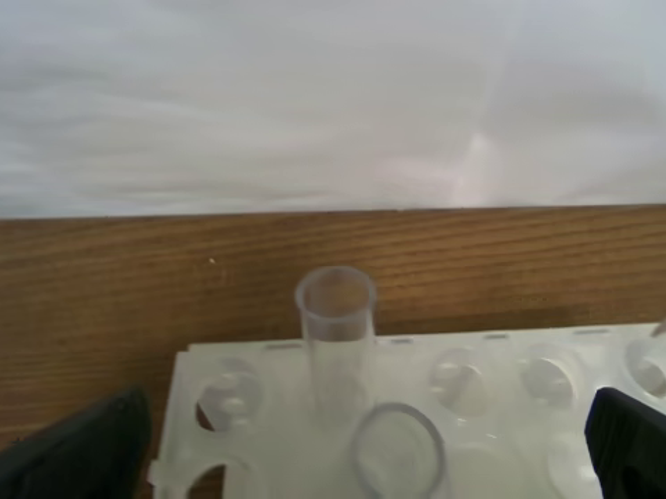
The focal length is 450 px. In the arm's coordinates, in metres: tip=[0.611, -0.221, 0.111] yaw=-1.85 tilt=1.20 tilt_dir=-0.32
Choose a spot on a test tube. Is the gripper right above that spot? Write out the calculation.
Test tube: pixel (342, 390)
Where the gripper would land: (358, 455)
Gap right in the image ≈ -0.005 m
Gap up in the image ≈ 0.015 m
Image right, in the arm's axes = (cos(yaw), sin(yaw)) = (cos(-1.85), sin(-1.85)) = (-0.276, -0.961)
Image up, in the arm's axes = (-sin(yaw), cos(yaw)) = (0.961, -0.276)
Move = gap right × image right + gap up × image up = -0.005 × (-0.276, -0.961) + 0.015 × (0.961, -0.276) = (0.016, 0.001) m
New position = tip + move = (0.611, -0.221) + (0.016, 0.001) = (0.627, -0.220) m
Distance to move = √(0.016² + 0.001²) = 0.016 m
Lined up (within 0.02 m)? 0.016 < 0.02, so yes
